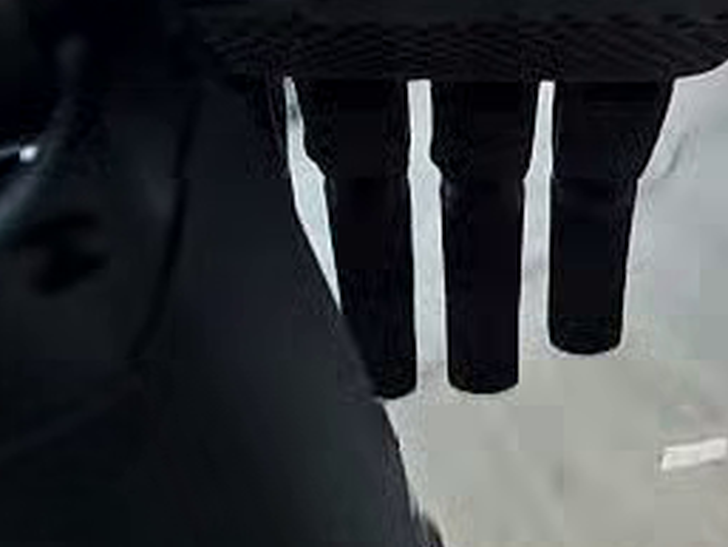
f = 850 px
point (426, 49) camera depth = 86 mm
point (426, 49) to point (488, 137) straight line = 53 mm
dist point (228, 182) to point (499, 321) = 109 mm
range offset point (499, 321) behind point (58, 66) = 111 mm
point (273, 123) z distance from camera = 82 mm
point (58, 66) distance from point (372, 219) = 88 mm
less depth (point (372, 219) vs point (228, 182)) = point (228, 182)
